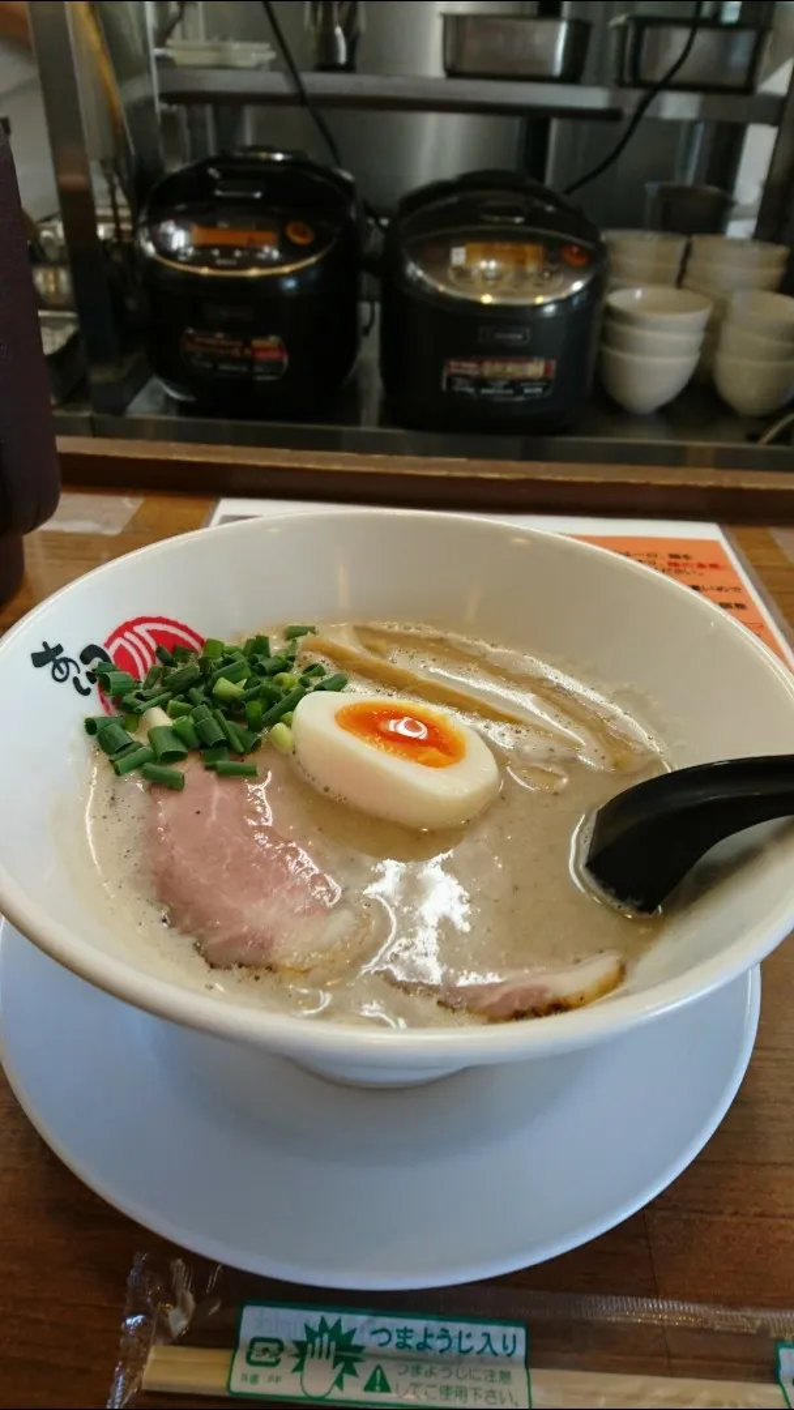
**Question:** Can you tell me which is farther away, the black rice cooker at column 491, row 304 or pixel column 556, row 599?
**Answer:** the black rice cooker at column 491, row 304

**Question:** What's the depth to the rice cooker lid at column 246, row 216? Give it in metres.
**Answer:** 1.47 m

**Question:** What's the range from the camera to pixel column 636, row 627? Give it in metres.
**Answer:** 0.94 m

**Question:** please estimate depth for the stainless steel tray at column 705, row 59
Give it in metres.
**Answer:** 1.58 m

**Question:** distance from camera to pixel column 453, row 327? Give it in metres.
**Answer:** 1.45 m

